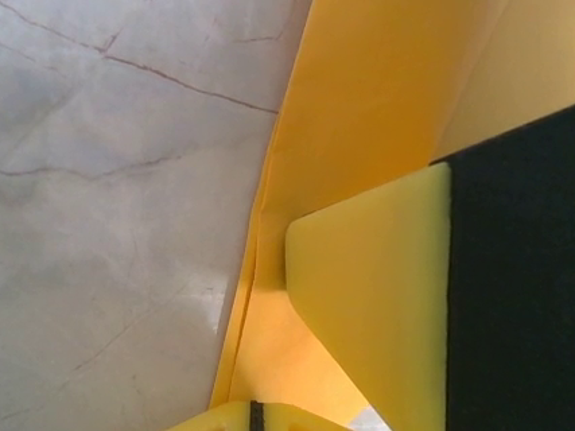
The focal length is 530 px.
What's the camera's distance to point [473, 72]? It's about 114 mm away.
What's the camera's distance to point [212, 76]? It's about 82 mm away.
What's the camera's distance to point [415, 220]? It's about 59 mm away.
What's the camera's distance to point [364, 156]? It's about 99 mm away.
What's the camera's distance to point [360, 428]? It's about 109 mm away.
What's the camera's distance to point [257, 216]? It's about 90 mm away.
